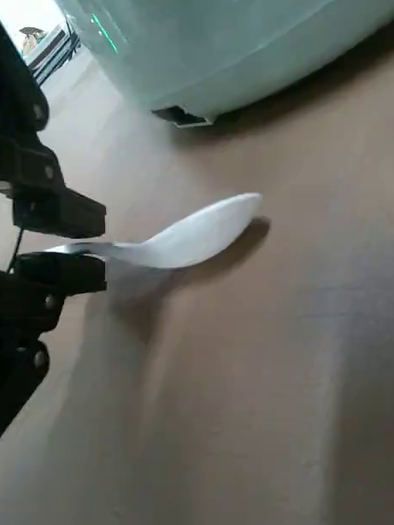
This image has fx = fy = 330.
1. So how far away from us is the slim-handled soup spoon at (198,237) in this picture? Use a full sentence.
The depth of the slim-handled soup spoon at (198,237) is 137 millimeters.
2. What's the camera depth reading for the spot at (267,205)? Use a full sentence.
As far as I can tell, the spot at (267,205) is 140 millimeters from the camera.
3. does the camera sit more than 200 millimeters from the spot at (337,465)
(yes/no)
No
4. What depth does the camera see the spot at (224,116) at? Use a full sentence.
The z-distance from the camera to the spot at (224,116) is 207 millimeters.
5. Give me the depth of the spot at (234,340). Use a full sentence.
The spot at (234,340) lies at roughly 111 millimeters from the camera.
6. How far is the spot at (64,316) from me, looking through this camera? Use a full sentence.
Looking through the camera, the spot at (64,316) is about 181 millimeters away.
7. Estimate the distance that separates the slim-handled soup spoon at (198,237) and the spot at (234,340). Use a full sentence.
distance from the slim-handled soup spoon at (198,237) to the spot at (234,340) is roughly 47 millimeters
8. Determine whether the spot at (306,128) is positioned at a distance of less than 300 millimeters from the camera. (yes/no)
Yes
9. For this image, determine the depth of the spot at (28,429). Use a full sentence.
The picture puts the spot at (28,429) at a depth of 144 millimeters.
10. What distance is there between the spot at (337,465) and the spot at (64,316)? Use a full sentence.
The spot at (337,465) and the spot at (64,316) sit about 151 millimeters from each other.
